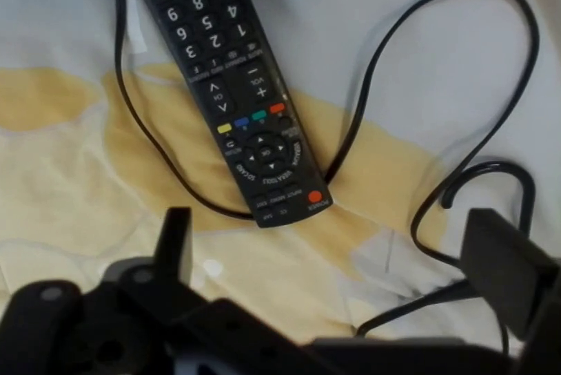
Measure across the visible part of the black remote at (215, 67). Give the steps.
Real size: about 4.8 cm
Edge pixels: (186, 80), (269, 46)
Size in pixels = sqrt((269 - 186)^2 + (80 - 46)^2) = 90 px
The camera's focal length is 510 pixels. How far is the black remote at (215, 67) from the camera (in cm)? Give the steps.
Depth = focal length * real size / size in pixels = 510 * 4.8 / 90 = 27.2 cm
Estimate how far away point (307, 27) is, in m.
0.28
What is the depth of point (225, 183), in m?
0.32
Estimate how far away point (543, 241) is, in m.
0.34
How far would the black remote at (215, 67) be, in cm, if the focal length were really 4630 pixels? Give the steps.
Depth = focal length * real size / size in pixels = 4630 * 4.8 / 90 = 246.9 cm
